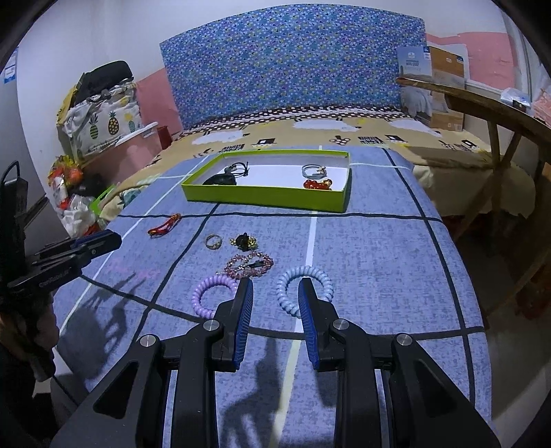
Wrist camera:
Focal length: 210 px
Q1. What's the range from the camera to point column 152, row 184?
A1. Approximately 479 millimeters.

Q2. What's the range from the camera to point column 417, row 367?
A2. Approximately 50 millimeters.

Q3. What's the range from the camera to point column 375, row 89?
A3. Approximately 1109 millimeters.

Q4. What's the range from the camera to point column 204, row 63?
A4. Approximately 1107 millimeters.

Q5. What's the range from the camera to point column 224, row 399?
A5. Approximately 120 millimeters.

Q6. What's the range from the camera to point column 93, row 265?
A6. Approximately 262 millimeters.

